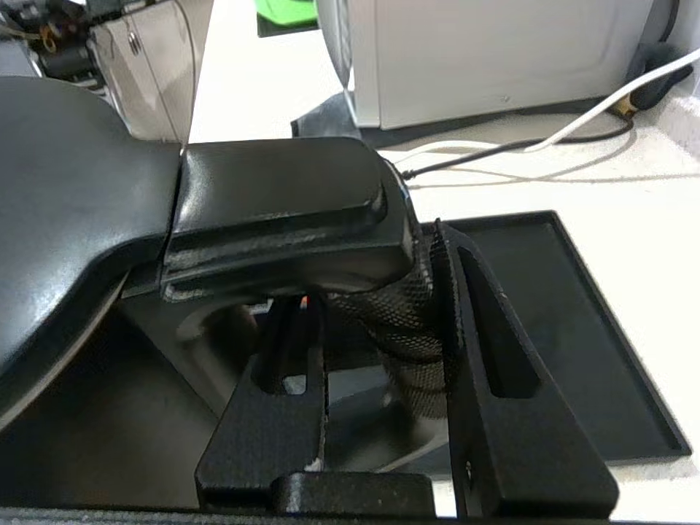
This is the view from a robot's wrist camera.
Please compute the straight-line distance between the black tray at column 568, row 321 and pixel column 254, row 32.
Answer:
85.3 cm.
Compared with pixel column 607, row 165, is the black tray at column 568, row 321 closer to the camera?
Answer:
Yes.
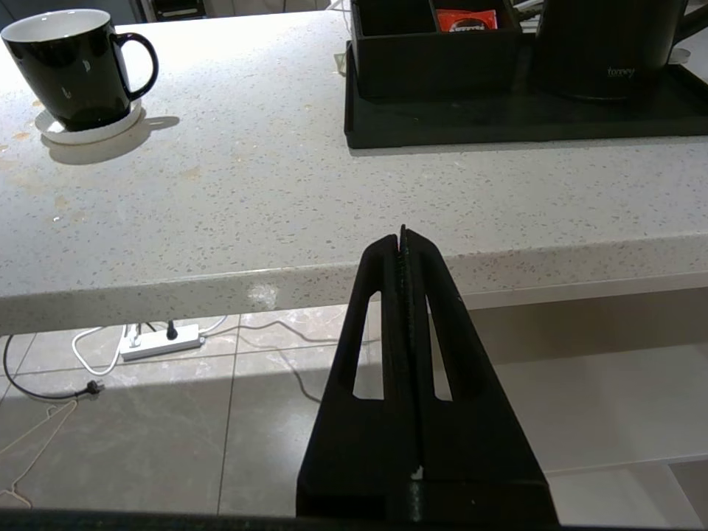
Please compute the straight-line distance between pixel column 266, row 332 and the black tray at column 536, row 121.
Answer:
106.1 cm.
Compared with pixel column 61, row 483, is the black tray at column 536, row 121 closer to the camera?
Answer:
Yes.
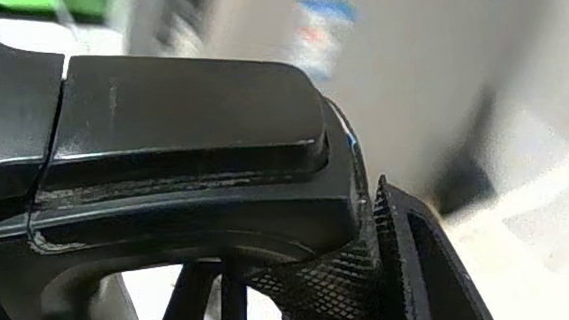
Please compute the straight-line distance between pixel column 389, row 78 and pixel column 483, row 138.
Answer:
18.7 cm.
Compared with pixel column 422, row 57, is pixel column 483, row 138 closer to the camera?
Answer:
No.
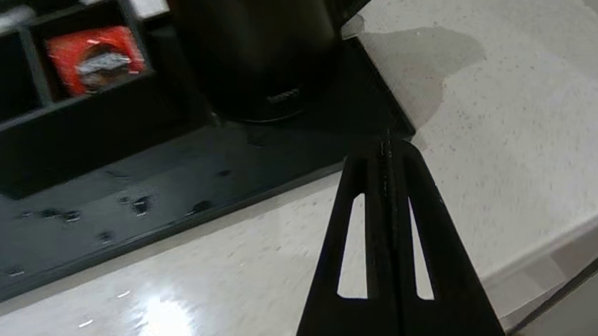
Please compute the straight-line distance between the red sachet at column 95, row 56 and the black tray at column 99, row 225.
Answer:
14.1 cm.
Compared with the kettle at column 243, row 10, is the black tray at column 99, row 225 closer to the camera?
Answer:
No.
